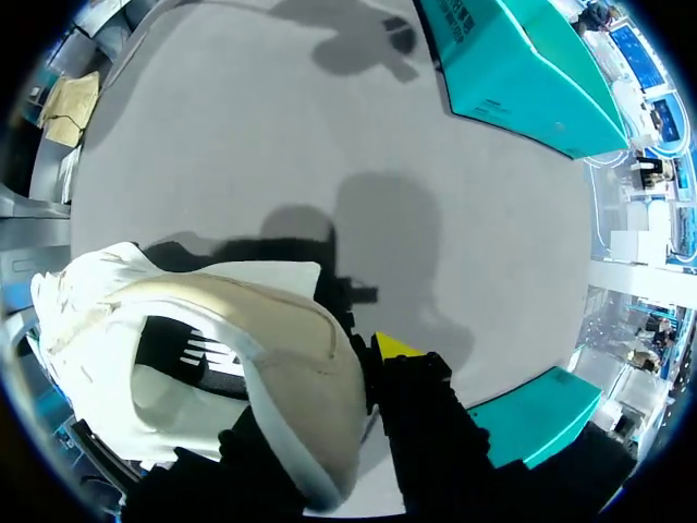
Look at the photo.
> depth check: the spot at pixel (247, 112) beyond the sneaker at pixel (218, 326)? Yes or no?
Yes.
